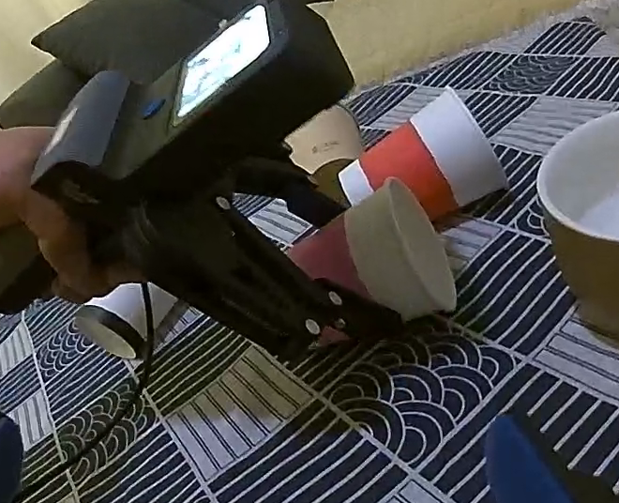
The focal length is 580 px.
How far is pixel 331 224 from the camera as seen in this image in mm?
296

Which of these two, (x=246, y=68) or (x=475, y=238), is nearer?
(x=246, y=68)

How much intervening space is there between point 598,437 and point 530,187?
0.19 metres

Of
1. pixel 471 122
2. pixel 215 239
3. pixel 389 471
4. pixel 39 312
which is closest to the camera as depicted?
pixel 215 239

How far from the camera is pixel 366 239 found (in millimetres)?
275

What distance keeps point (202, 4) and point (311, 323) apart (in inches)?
50.43

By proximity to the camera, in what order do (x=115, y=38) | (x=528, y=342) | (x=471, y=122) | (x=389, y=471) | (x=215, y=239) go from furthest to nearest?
(x=115, y=38) → (x=471, y=122) → (x=528, y=342) → (x=389, y=471) → (x=215, y=239)

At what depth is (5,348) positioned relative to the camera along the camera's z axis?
544mm

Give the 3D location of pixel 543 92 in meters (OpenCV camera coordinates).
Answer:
(0.195, -0.130, 0.436)

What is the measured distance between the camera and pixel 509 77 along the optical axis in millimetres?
488

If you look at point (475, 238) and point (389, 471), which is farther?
point (475, 238)

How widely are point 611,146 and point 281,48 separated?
0.17m

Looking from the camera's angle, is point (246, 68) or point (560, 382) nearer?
point (246, 68)

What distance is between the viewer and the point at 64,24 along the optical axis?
1130 mm

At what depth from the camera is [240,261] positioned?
225mm

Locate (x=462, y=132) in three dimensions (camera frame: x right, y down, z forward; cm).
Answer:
(9.0, -6.9, 32.4)

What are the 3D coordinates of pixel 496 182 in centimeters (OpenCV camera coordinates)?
(11.4, -4.2, 33.6)

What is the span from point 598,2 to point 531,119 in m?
0.50

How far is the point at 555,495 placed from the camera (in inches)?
3.32

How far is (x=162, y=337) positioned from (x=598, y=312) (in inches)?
12.00

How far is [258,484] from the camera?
0.859 feet

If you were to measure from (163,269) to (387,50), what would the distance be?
0.75m

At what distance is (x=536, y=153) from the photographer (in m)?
0.38
